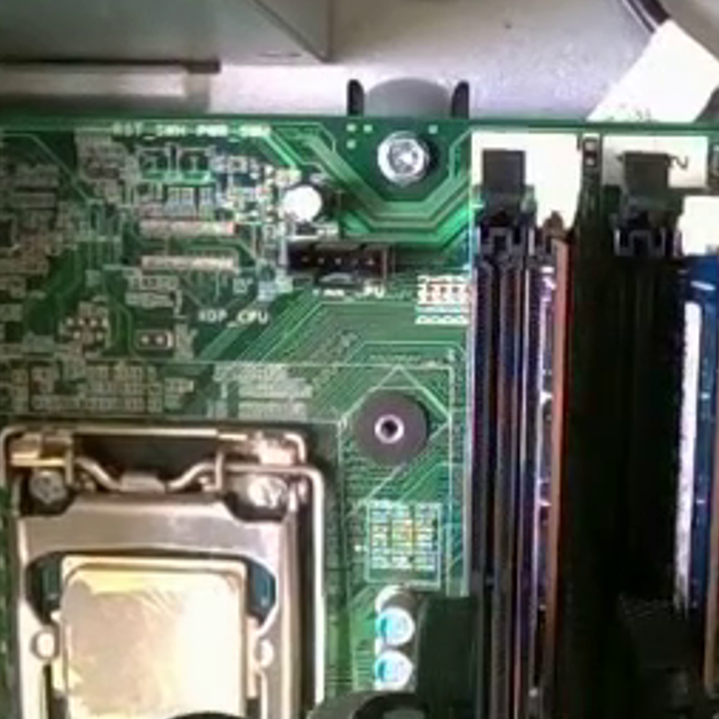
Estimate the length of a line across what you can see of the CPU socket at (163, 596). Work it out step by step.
True span ≈ 5.0 cm
Edge pixels: (19, 608), (322, 584)
Apparent span = sqrt((322 - 19)^2 + (608 - 584)^2) = 304 px
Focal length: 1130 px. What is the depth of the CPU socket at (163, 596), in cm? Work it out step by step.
Depth = focal length * true span / apparent span = 1130 * 5.0 / 304 = 18.6 cm
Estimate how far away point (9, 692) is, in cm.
18.7
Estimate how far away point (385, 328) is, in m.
0.18
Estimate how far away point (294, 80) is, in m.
0.18
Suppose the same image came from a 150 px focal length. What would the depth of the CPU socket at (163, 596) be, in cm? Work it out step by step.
Depth = focal length * true span / apparent span = 150 * 5.0 / 304 = 2.5 cm
